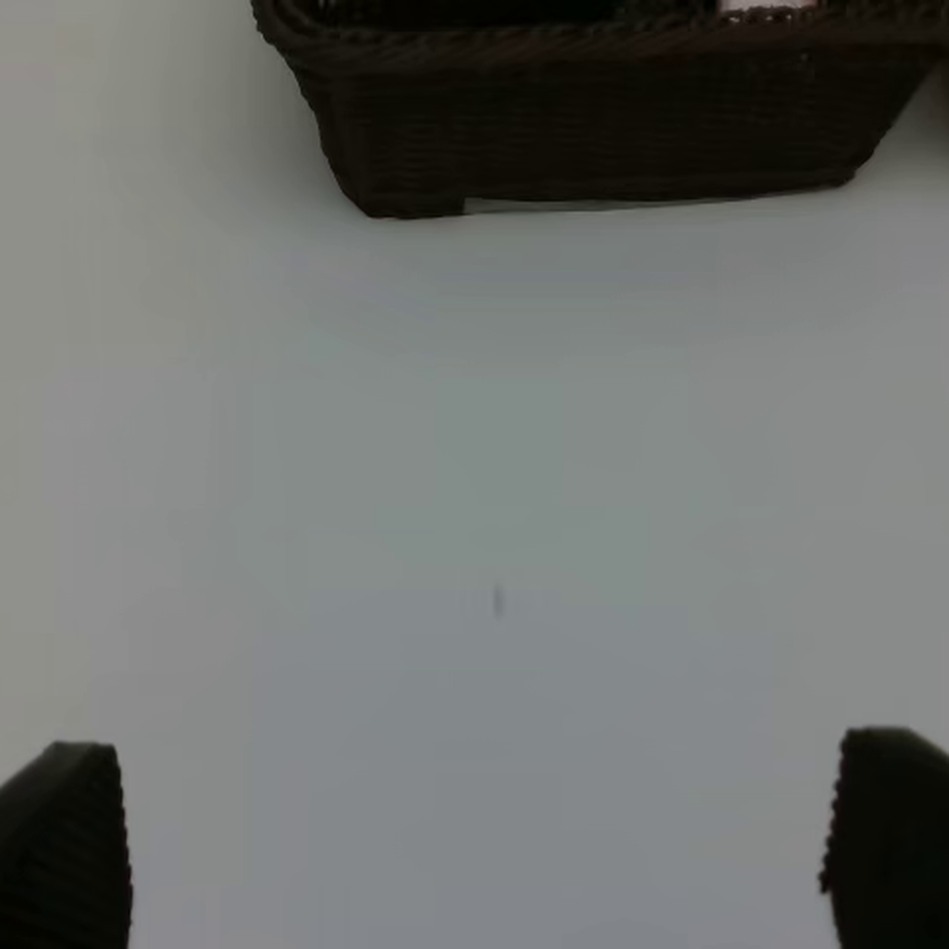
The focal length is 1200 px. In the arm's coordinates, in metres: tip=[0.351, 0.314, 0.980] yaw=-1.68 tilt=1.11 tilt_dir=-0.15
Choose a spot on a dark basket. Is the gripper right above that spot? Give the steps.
Dark basket: pixel (445, 103)
Spot straight below the gripper: below the image
Offset right in the image ≈ 0.012 m
Offset up in the image ≈ 0.368 m
Image right, in the arm's axes = (cos(yaw), sin(yaw)) = (cos(-1.68), sin(-1.68)) = (-0.109, -0.994)
Image up, in the arm's axes = (-sin(yaw), cos(yaw)) = (0.994, -0.109)
Move = offset right · image right + offset up · image up = 0.012 · (-0.109, -0.994) + 0.368 · (0.994, -0.109) = (0.364, -0.052) m
Target = tip + move = (0.351, 0.314) + (0.364, -0.052) = (0.715, 0.262) m
Length of the move = √(0.364² + (-0.052)²) = 0.368 m
Lined up (within 0.02 m)? 0.368 ≥ 0.02, so no
